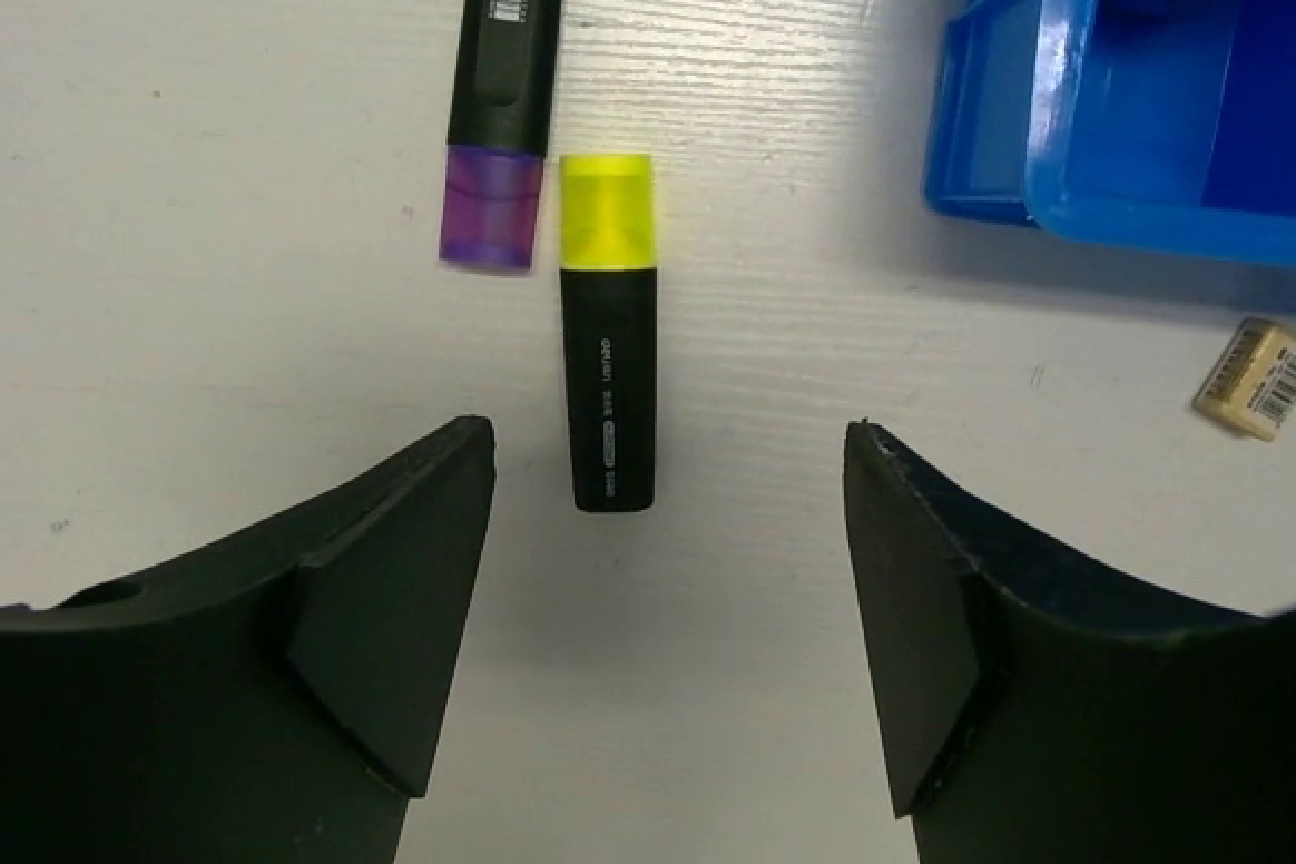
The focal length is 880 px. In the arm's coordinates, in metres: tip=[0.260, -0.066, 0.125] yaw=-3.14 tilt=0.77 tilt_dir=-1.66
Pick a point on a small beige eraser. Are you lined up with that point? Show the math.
Small beige eraser: pixel (1270, 364)
Spot straight below the gripper: (647, 356)
Gap right in the image ~ 0.188 m
Gap up in the image ~ -0.002 m
Image right, in the arm's axes = (cos(yaw), sin(yaw)) = (cos(-3.14), sin(-3.14)) = (-1.000, -0.002)
Image up, in the arm's axes = (-sin(yaw), cos(yaw)) = (0.002, -1.000)
Move = gap right * image right + gap up * image up = 0.188 * (-1.000, -0.002) + (-0.002) * (0.002, -1.000) = (-0.188, 0.002) m
Goal = tip + move = (0.260, -0.066) + (-0.188, 0.002) = (0.072, -0.064) m
Length of the move = sqrt((-0.188)**2 + 0.002**2) = 0.188 m
Lined up (within 0.02 m)? 0.188 >= 0.02, so no
